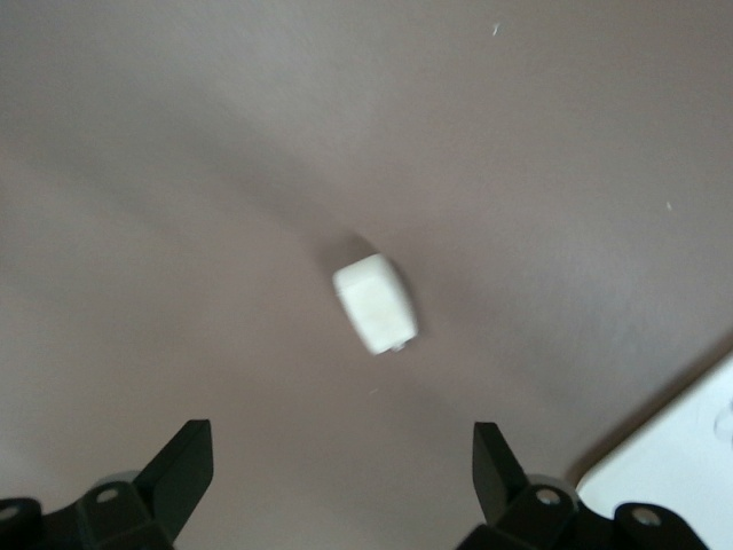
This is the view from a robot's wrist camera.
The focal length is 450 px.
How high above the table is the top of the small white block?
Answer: about 0.04 m
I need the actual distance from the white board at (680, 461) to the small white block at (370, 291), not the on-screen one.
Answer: about 0.28 m
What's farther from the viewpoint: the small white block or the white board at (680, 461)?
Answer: the white board
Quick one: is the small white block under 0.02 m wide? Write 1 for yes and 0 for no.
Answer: 0
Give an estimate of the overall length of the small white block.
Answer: about 0.06 m
